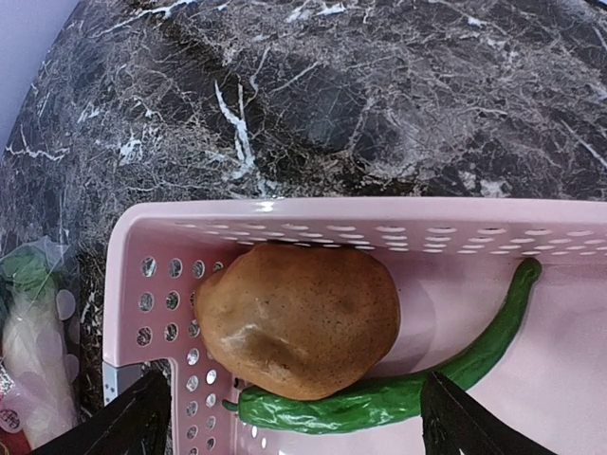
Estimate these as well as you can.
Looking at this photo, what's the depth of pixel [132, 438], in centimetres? Pixel [132, 438] sits about 7 cm away.
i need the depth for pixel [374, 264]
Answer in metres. I'd say 0.12 m.
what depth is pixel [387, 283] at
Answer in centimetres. About 12 cm from the camera.
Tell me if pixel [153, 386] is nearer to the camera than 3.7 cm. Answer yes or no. No.
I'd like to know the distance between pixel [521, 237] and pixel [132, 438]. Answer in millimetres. Roughly 131 mm in a straight line.
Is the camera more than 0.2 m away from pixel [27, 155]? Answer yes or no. Yes.
